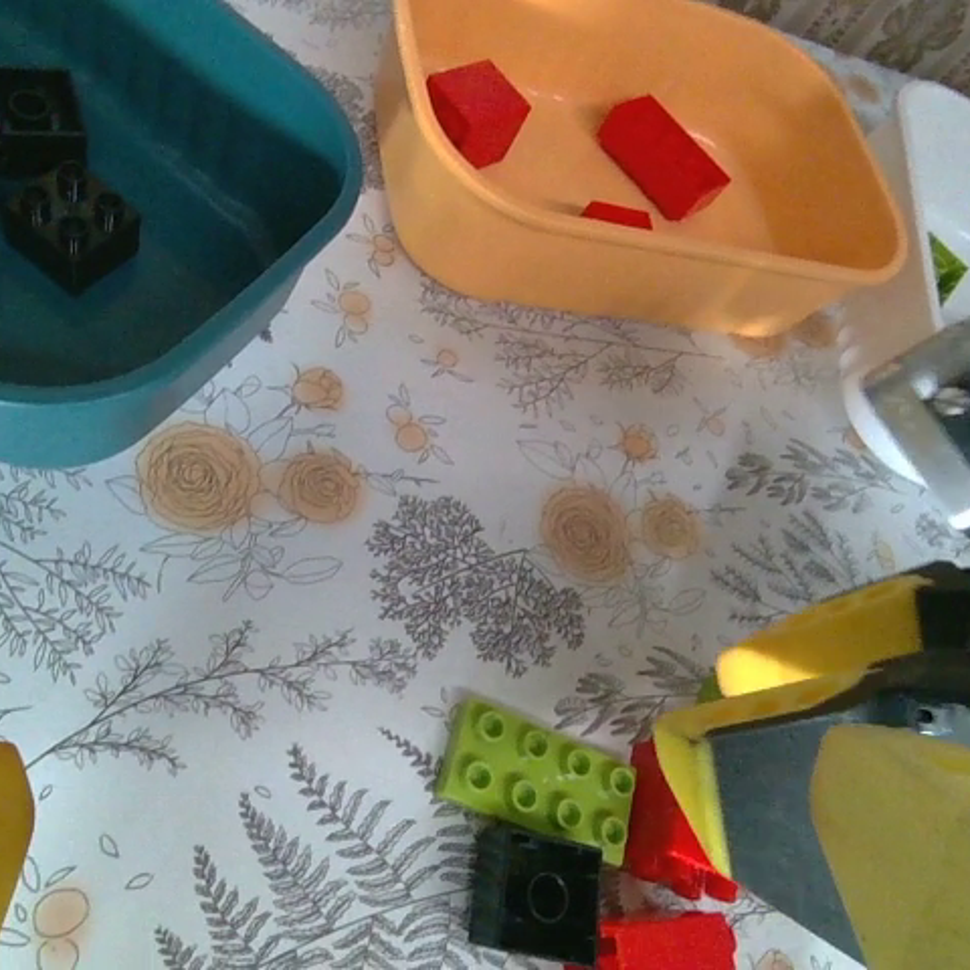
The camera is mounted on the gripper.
Tool tip moves 60 centimeters along its heading. Still short of the orange tray near (560,253) afterwards? True or false?
False
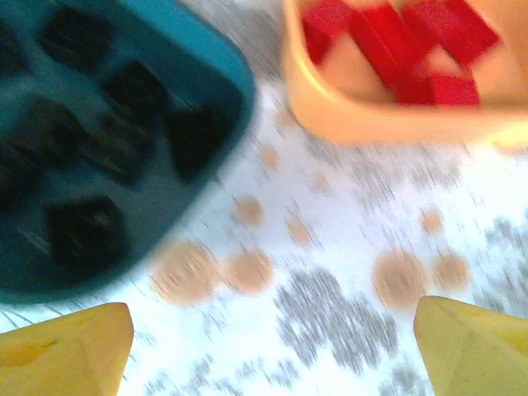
Tool tip moves 7 centimeters along its heading. Still short of the orange tray near (388,124) afterwards? True or false?
True
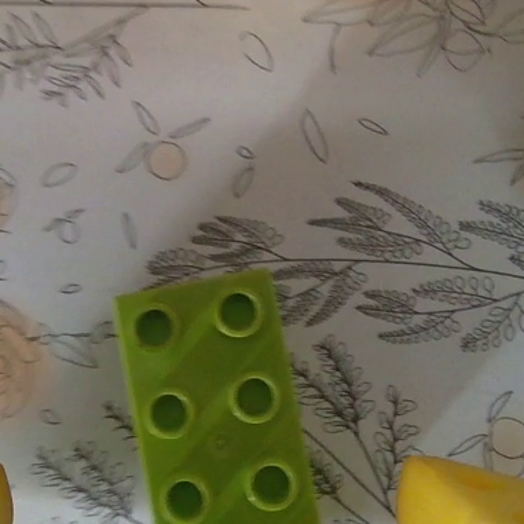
Tool tip moves 2.3 centimeters along its heading. Still short of the oblong lime green brick afterwards? True or false?
False
